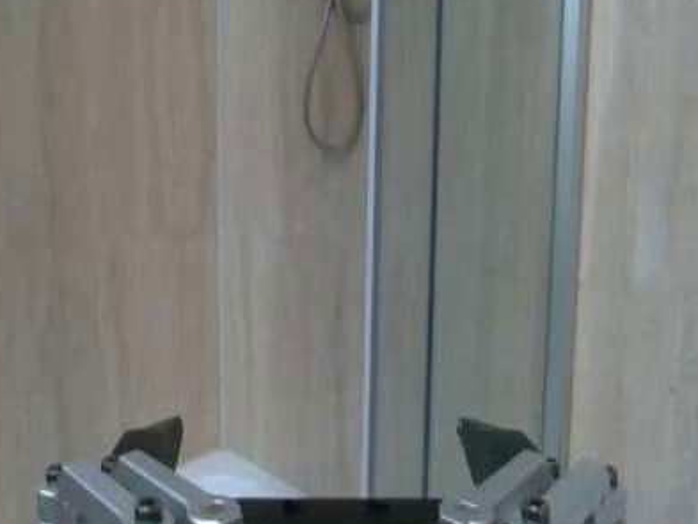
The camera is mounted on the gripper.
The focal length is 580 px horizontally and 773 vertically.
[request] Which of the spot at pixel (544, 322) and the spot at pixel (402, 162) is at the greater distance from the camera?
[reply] The spot at pixel (402, 162).
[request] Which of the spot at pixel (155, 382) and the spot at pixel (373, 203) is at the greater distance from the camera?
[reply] The spot at pixel (155, 382).
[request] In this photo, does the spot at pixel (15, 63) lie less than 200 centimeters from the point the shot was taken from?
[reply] Yes.
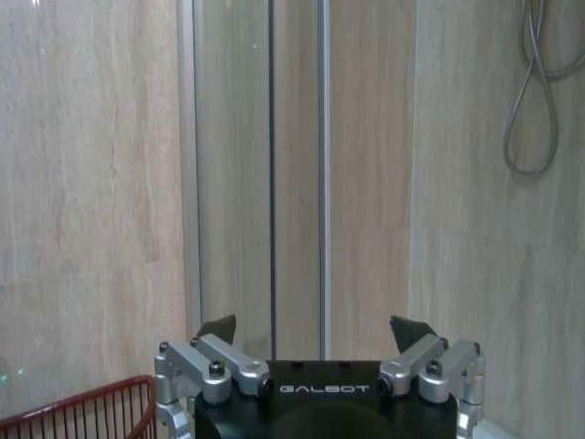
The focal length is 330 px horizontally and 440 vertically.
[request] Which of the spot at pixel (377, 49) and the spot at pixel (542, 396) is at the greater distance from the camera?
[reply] The spot at pixel (377, 49).
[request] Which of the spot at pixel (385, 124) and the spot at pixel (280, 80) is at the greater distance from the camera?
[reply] The spot at pixel (385, 124).
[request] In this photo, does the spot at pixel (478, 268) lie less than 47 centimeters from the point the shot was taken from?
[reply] No.
